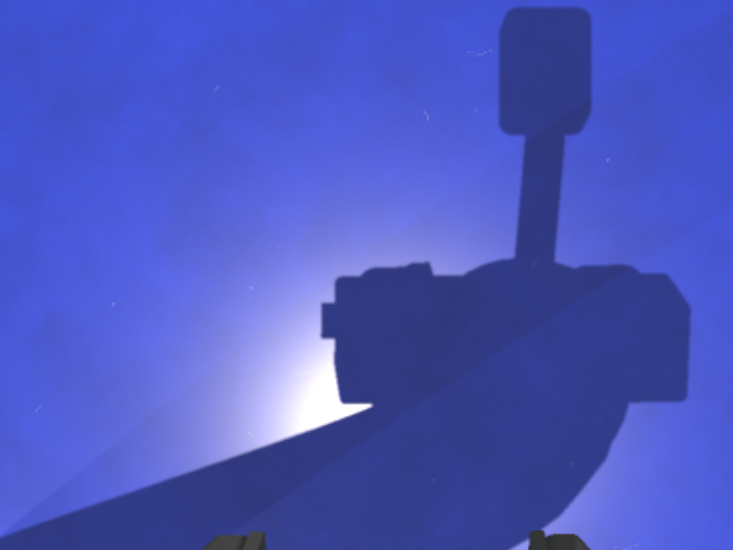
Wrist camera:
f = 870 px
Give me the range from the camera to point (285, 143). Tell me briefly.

The camera sees point (285, 143) at a depth of 42.3 cm.

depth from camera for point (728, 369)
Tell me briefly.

Along the camera's viewing axis, point (728, 369) is 40.0 cm out.

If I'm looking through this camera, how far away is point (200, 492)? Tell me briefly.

The z-distance from the camera to point (200, 492) is 42.1 cm.

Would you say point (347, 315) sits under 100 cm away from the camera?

Yes

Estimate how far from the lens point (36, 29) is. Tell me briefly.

Point (36, 29) appears at a camera distance of 43.5 cm.

